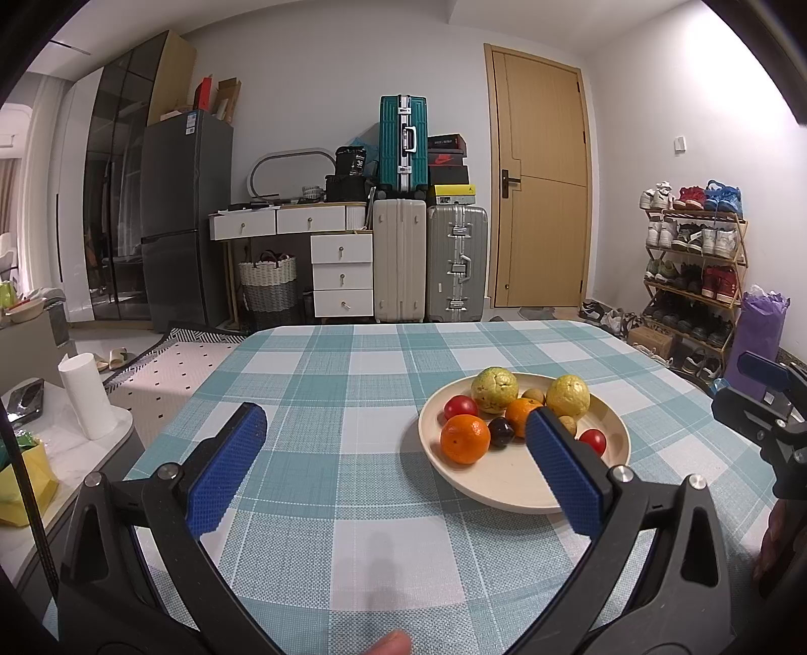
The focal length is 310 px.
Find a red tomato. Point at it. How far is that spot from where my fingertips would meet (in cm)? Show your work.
Where the fingertips would meet: pixel (395, 397), depth ≈ 13.1 cm
Red tomato: pixel (460, 403), depth ≈ 31.5 cm
Ahead = object depth - fingertip depth = 31.5 - 13.1 = 18.4 cm
Right of the fingertips ≈ 6.9 cm
Down from the fingertips ≈ 5.8 cm
Distance = √(ahead² + right² + down²) = √(18.4² + 6.9² + 5.8²) = 20.5 cm
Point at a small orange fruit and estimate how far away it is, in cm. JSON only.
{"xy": [466, 435], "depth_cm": 25.5}
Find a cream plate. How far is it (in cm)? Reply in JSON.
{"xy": [508, 480], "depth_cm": 23.5}
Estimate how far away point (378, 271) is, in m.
1.851
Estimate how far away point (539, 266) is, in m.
2.490
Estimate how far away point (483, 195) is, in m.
2.214
